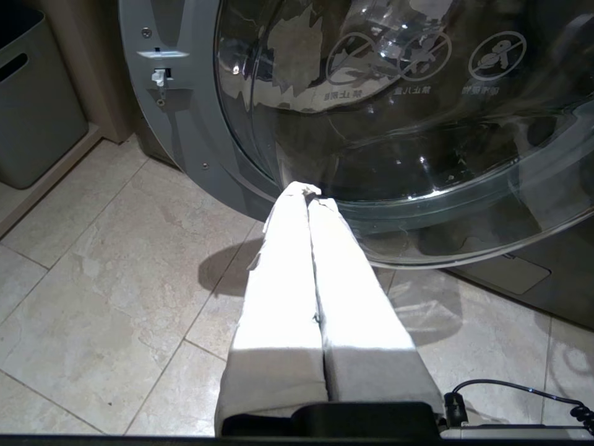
- measured depth of the surface at x=96, y=414: 70.3 cm
- depth reading for the surface at x=227, y=308: 83.1 cm
- the surface at x=20, y=103 camera depth: 79.6 cm
- viewer distance to the surface at x=40, y=303: 80.2 cm
- the surface at x=413, y=314 distance from viewpoint: 86.3 cm
- distance between the surface at x=2, y=209 and the surface at x=152, y=279: 38.9 cm
- the surface at x=96, y=414 ↔ the surface at x=227, y=308 distance: 30.5 cm
- camera-to-surface at x=152, y=279 distance: 85.0 cm
